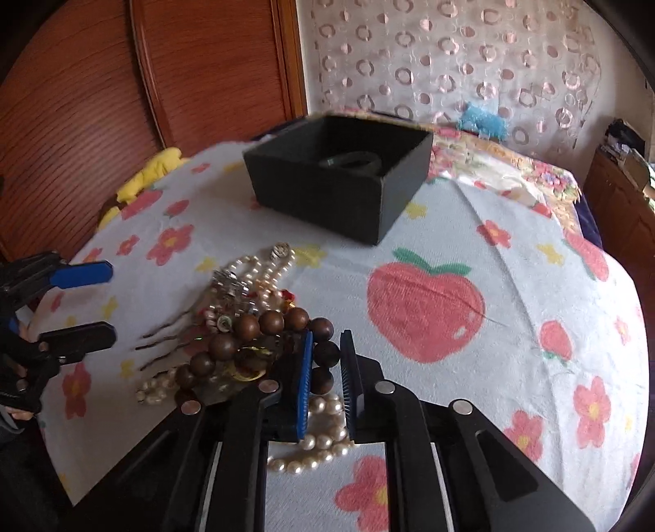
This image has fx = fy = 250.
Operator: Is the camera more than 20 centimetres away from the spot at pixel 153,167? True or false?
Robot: True
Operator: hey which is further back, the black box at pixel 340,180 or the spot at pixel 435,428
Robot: The black box at pixel 340,180
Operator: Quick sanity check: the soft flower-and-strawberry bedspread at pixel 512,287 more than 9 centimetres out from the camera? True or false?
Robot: True
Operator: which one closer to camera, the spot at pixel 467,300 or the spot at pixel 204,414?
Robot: The spot at pixel 204,414
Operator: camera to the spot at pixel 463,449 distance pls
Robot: Approx. 4.9 centimetres
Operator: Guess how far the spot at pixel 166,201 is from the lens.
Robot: Approx. 27.1 centimetres
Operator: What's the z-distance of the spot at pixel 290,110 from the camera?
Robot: Approx. 115.7 centimetres
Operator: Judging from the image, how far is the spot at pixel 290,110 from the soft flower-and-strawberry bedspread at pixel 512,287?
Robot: Approx. 139.9 centimetres
